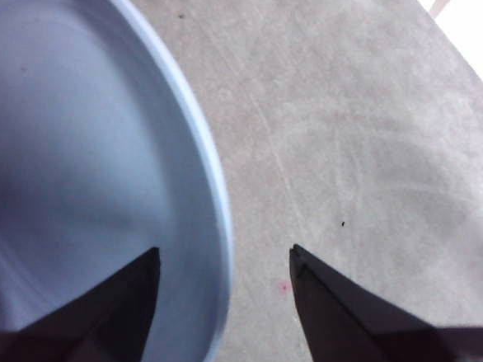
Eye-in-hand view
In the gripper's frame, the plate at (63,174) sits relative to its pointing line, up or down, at 16 mm up.
